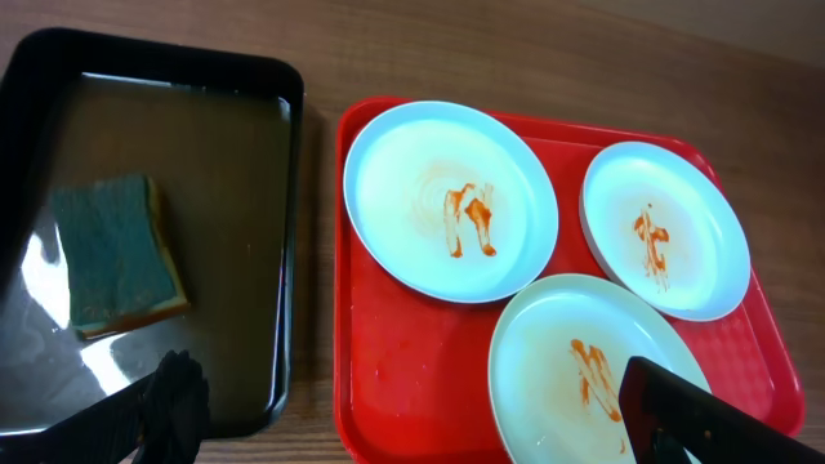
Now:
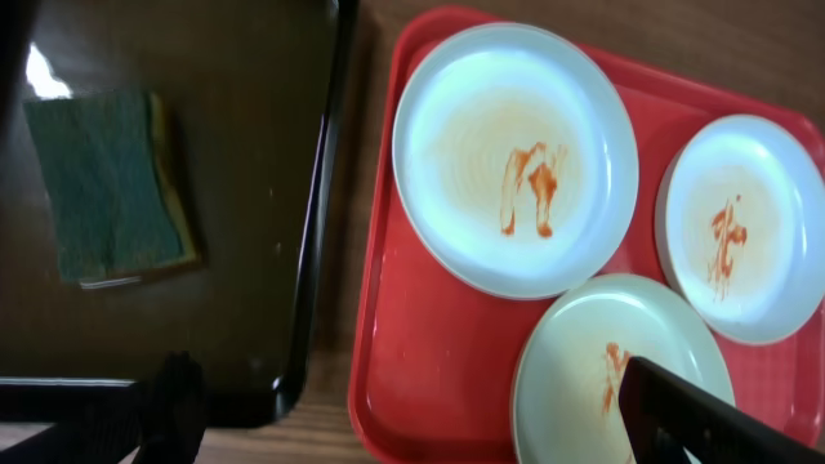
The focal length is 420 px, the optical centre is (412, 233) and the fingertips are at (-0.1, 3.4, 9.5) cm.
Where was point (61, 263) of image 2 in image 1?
[71, 310]
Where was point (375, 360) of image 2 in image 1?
[356, 381]
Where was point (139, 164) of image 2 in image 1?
[139, 227]
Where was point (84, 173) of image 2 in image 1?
[94, 238]
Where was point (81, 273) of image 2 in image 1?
[88, 318]
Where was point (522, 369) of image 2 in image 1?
[493, 367]
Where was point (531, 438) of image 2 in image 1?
[518, 436]
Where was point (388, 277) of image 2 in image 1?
[357, 305]
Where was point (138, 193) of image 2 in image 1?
[138, 249]
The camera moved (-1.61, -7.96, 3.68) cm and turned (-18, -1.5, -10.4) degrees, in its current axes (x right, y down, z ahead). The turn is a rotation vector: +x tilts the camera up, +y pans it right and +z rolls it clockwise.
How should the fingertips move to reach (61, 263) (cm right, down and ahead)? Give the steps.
Match in image 1: (71, 310)
Lens distortion: small
Corrected for the turn = (71, 310) rotated by (18, 1.5, 10.4) degrees = (88, 116)
Parallax in y = 116 - 263 = -147 px
Pixels from centre = 116 - 233 = -117 px
Depth = (focal length * move down - pixels from centre * move ahead) / parallax = (420 * (-7.96) - (-117) * 3.68) / (-147) = (-3343.2 - (-430.56)) / (-147) = -2912.64 / (-147) = 19.8 cm
Right of the camera: about -16.8 cm
Down from the camera: about 1.5 cm
Offset = (right, down, depth) - fingertips = (-16.8, 1.5, 19.8) - (-0.1, 3.4, 9.5) = (-16.7, -1.9, 10.3) cm
Between the fingers? no
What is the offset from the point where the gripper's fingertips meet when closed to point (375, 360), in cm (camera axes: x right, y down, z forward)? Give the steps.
Match in image 1: (356, 381)
Lens distortion: small
Corrected for the turn = (356, 381) rotated by (18, 1.5, 10.4) degrees = (357, 233)
Parallax in y = 233 - 360 = -127 px
Pixels from centre = 233 - 233 = 0 px
Depth = (focal length * move down - pixels from centre * move ahead) / parallax = (420 * (-7.96) - 0 * 3.68) / (-127) = (-3343.2 - 0) / (-127) = -3343.2 / (-127) = 26.3 cm
Right of the camera = (x - centre x) * depth / focal length = (375 - 412) * 26.3 / 420 = -2.3 cm
Down from the camera = (y - centre y) * depth / focal length = (360 - 233) * 26.3 / 420 = 8.0 cm
Offset = (right, down, depth) - fingertips = (-2.3, 8.0, 26.3) - (-0.1, 3.4, 9.5) = (-2.2, 4.6, 16.8) cm
Between the fingers? no
